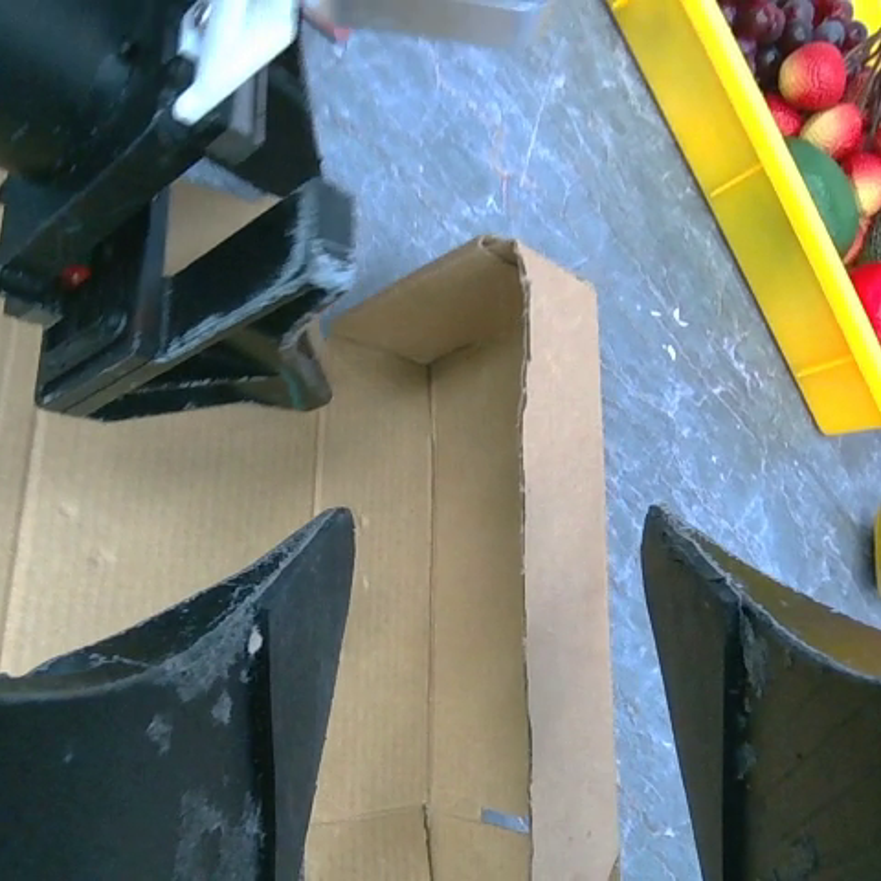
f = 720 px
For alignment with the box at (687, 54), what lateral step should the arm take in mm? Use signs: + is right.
109
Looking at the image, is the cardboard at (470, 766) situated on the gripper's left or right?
left
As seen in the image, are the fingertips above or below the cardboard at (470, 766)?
above
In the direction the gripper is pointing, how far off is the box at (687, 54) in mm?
344
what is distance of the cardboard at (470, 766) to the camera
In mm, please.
261
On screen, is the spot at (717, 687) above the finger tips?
no
